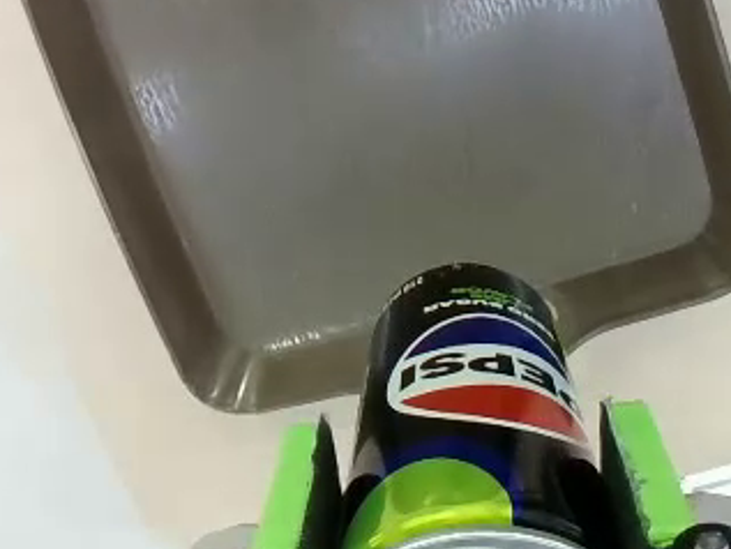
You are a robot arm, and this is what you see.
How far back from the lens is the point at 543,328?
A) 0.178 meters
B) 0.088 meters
A
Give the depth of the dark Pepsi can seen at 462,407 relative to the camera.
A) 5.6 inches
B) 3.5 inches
A
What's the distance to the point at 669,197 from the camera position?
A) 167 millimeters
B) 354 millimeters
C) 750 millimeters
B
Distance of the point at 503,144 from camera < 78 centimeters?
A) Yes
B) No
A
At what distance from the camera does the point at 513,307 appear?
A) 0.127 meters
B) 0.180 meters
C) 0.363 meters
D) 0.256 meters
B
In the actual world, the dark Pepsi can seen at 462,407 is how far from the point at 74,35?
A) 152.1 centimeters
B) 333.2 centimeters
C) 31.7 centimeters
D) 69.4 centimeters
C
